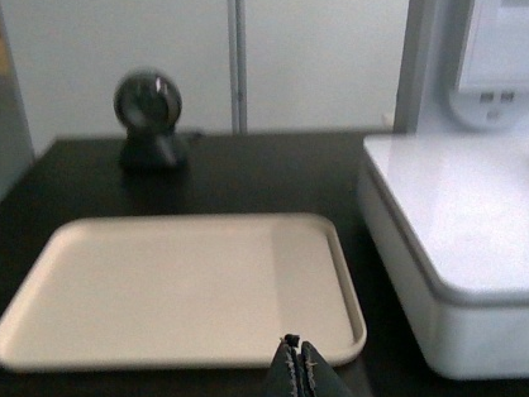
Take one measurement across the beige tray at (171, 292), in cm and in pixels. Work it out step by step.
Actual span ≈ 30.1 cm
Edge pixels: (15, 296), (352, 288)
Span in the image = √((352 − 15)² + (296 − 288)²) = 337 px
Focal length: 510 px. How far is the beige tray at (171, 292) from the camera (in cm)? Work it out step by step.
Distance from the camera = focal length × actual span / span in the image = 510 × 30.1 / 337 = 45.6 cm
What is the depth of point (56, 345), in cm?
41.6
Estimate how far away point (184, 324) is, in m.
0.43
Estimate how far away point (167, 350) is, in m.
0.41
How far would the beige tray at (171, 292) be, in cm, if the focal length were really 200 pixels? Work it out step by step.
Distance from the camera = focal length × actual span / span in the image = 200 × 30.1 / 337 = 17.9 cm
